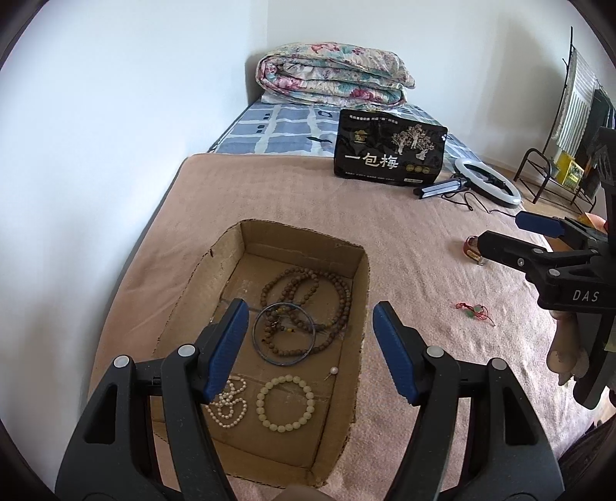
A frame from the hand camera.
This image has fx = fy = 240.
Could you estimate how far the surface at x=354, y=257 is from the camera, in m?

0.280 m

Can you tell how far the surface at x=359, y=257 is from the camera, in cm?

27.7 cm

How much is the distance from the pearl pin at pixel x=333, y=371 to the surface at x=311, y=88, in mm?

1074 mm

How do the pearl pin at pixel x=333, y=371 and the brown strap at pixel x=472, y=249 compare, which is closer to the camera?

the pearl pin

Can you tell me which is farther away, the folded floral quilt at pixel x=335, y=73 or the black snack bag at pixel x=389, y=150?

the folded floral quilt

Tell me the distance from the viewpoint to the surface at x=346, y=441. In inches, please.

5.2 in

